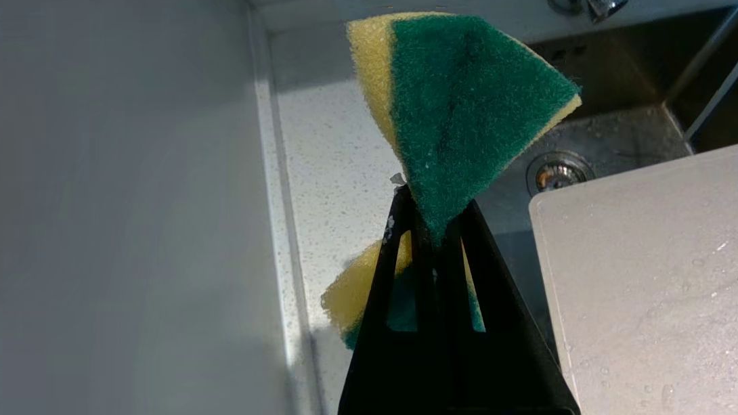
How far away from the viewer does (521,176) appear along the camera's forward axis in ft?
2.428

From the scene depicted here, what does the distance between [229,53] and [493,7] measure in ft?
1.198

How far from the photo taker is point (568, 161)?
747 mm

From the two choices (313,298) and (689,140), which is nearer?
(313,298)

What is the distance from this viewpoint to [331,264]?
1.552 ft

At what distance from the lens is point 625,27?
1.954 ft

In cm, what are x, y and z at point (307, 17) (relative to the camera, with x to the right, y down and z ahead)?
(-8.3, -26.1, 61.1)

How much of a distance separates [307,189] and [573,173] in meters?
0.479

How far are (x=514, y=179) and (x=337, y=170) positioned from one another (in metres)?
0.357

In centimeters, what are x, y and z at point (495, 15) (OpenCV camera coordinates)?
(17.7, -26.7, 60.3)

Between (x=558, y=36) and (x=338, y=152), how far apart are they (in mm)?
348

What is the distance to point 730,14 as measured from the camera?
0.599 m

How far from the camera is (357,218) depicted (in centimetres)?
49.3

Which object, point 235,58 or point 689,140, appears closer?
point 235,58

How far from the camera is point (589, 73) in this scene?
2.177ft

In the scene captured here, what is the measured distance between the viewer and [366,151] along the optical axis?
0.531m

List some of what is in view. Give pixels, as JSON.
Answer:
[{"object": "green-and-yellow sponge", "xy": [467, 107]}, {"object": "wet cutting board", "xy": [690, 290]}]
